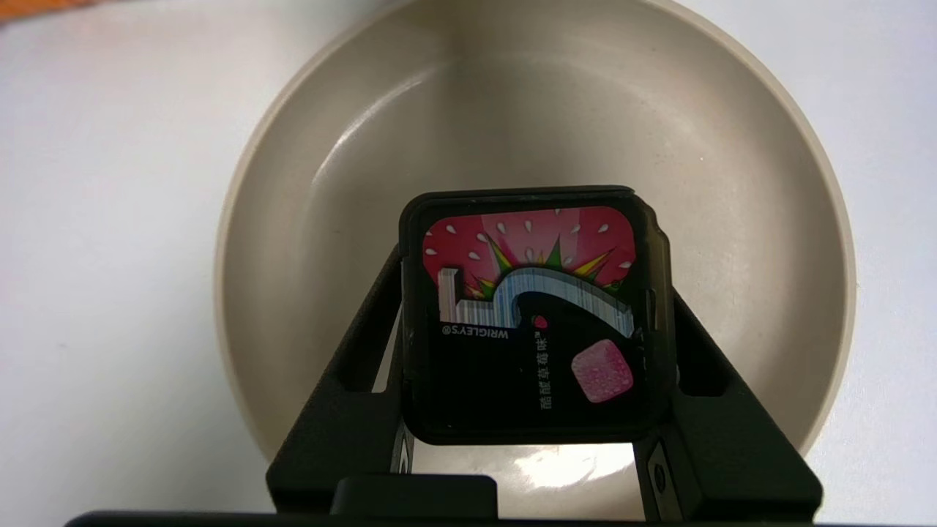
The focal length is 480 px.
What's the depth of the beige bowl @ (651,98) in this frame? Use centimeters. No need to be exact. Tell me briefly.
Around 18 centimeters.
